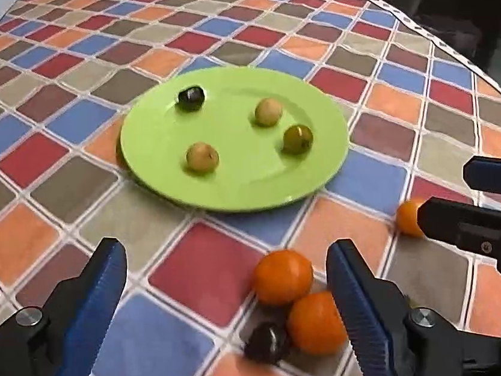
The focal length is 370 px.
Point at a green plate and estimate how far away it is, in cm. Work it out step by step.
Pixel: (255, 176)
Endpoints: (119, 138), (347, 138)
Size in pixels = 347 - 119 = 228 px
Actual size ≈ 21.5 cm
Distance = focal length * actual size / size in pixels = 370 * 21.5 / 228 = 34.9 cm
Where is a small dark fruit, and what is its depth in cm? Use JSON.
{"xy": [268, 342], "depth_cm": 19.5}
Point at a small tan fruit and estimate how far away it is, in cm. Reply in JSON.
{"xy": [201, 157], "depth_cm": 31.1}
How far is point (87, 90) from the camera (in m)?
0.45
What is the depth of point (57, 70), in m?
0.49
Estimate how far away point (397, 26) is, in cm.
62.3
